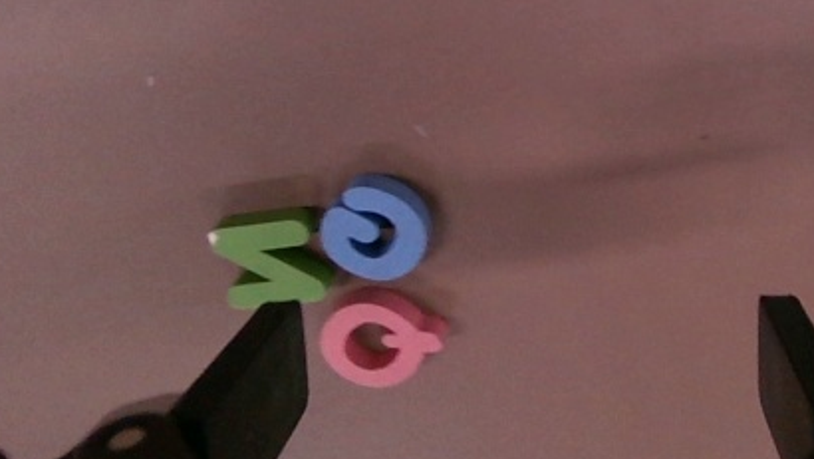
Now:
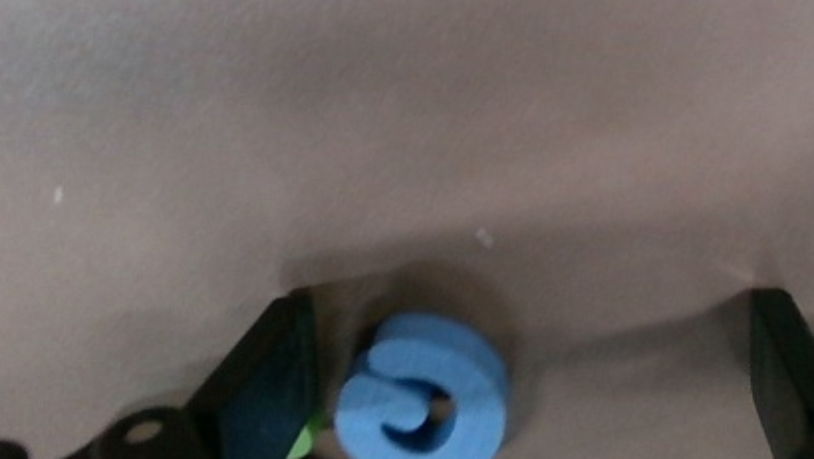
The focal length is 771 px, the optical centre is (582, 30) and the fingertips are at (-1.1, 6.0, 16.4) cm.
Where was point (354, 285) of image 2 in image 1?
[334, 155]
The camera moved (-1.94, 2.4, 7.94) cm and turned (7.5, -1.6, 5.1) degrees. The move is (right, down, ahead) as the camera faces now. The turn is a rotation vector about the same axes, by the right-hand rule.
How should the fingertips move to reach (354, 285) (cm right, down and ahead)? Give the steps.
Same point in image 1: (334, 155)
Lens distortion: small, but the shift is too small to rely on once the turn is undone
Estimated depth ≈ 14.4 cm
Right of the camera = (x - centre x) * depth / focal length = (354 - 582) * 14.4 / 771 = -4.3 cm
Down from the camera = (y - centre y) * depth / focal length = (285 - 30) * 14.4 / 771 = 4.8 cm
Offset = (right, down, depth) - fingertips = (-4.3, 4.8, 14.4) - (-1.1, 6.0, 16.4) = (-3.2, -1.2, -2.0) cm
Is that point where the fingertips would close? maybe
